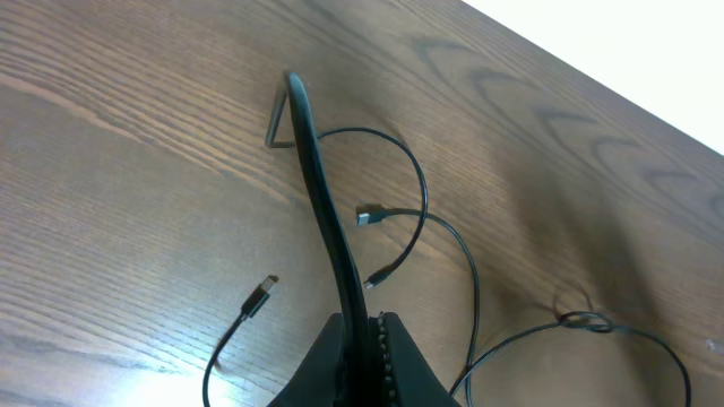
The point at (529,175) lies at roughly 48.0 cm from the camera.
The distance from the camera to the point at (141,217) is 34.4 cm.
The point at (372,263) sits 40.0 cm from the camera.
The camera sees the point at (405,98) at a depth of 44.6 cm.
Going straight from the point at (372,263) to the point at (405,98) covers 20.2 cm.
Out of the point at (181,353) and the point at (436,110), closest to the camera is the point at (181,353).
